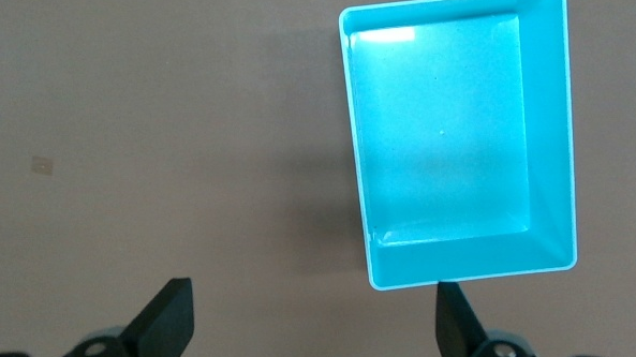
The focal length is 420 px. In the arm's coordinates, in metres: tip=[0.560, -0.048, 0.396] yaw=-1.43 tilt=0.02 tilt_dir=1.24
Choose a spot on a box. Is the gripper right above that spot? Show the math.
Box: pixel (563, 129)
Going straight down, the gripper lands at: (340, 154)
Error right in the picture: about 0.252 m
Error up in the picture: about 0.039 m
Picture right, in the arm's axes = (cos(yaw), sin(yaw)) = (cos(-1.43), sin(-1.43)) = (0.140, -0.990)
Picture up, in the arm's axes = (-sin(yaw), cos(yaw)) = (0.990, 0.140)
Move = error right * picture right + error up * picture up = 0.252 * (0.140, -0.990) + 0.039 * (0.990, 0.140) = (0.074, -0.244) m
Goal = tip + move = (0.560, -0.048) + (0.074, -0.244) = (0.634, -0.292) m
Distance to move = sqrt(0.074^2 + (-0.244)^2) = 0.255 m
Lined up (within 0.02 m)? 0.255 >= 0.02, so no
